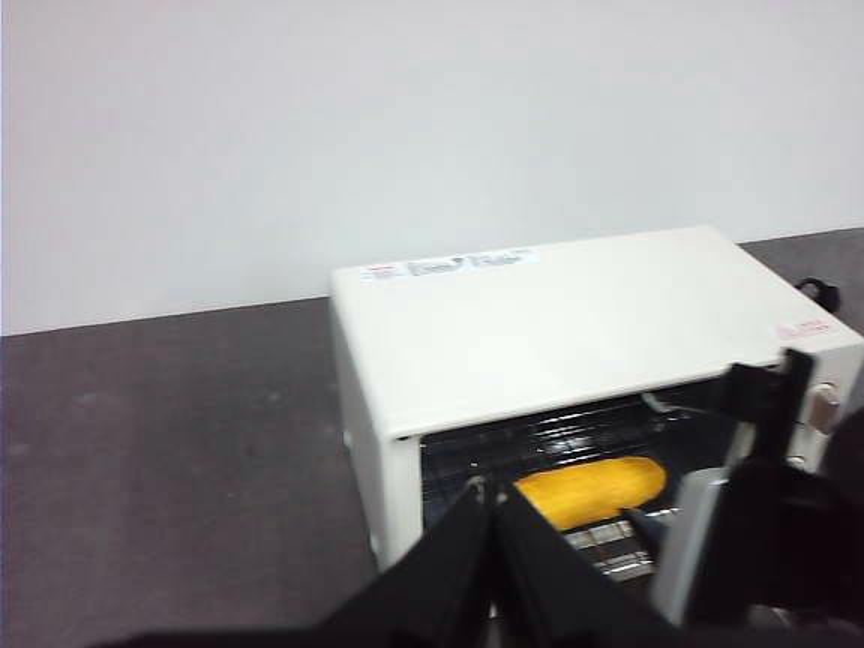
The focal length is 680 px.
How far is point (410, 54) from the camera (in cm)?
74.8
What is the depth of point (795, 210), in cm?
103.4
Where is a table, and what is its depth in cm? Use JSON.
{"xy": [167, 435], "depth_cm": 67.4}
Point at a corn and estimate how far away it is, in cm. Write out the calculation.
Position in the image: (588, 492)
Opposite edges: (588, 464), (599, 521)
Span in pixels = √((599 - 588)² + (521 - 464)²) = 58 px
Real span ≈ 4.2 cm
Depth = focal length × real span / span in pixels = 680 × 4.2 / 58 = 49.2 cm
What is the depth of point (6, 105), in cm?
66.5
